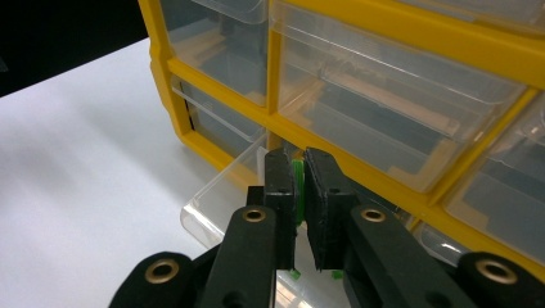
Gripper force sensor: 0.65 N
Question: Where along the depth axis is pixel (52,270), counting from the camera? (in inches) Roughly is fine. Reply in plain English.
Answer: The depth at pixel (52,270) is 10 in.

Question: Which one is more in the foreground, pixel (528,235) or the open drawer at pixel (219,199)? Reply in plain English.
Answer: In the comparison between pixel (528,235) and the open drawer at pixel (219,199), the closer to the camera is pixel (528,235).

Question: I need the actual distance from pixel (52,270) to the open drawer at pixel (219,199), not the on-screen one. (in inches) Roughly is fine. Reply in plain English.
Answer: A string stretched from pixel (52,270) to the open drawer at pixel (219,199) would measure 7 in.

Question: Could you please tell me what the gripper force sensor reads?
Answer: It reads 0.65 N.

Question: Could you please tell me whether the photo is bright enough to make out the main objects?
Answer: Yes, it's bright enough.

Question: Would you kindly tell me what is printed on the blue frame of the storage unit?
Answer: The frame is actually yellow rather than blue, and I can't see any printing on it.

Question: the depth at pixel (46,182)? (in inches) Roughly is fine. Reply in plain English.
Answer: From the look of it, pixel (46,182) is 12 in from the camera.

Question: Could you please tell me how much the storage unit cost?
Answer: Sorry, the photo can't show that.

